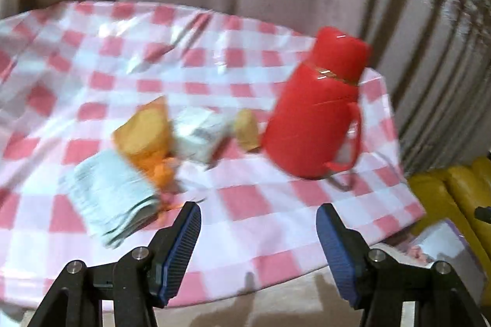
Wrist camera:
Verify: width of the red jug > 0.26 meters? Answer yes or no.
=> No.
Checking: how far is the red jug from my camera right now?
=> 0.320 meters.
